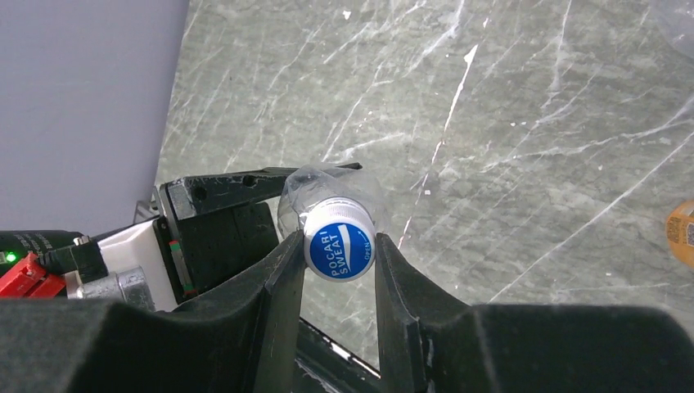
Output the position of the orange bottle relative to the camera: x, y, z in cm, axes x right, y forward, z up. (26.8, 28.9, -3.2)
